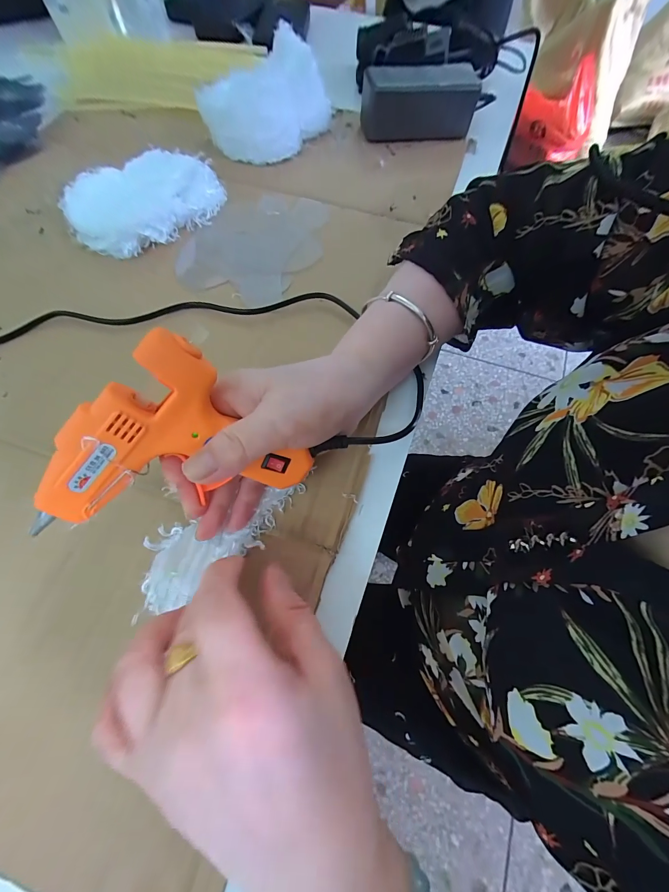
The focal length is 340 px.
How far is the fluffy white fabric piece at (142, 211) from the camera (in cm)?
34.4
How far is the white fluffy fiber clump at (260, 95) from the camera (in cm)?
39.0
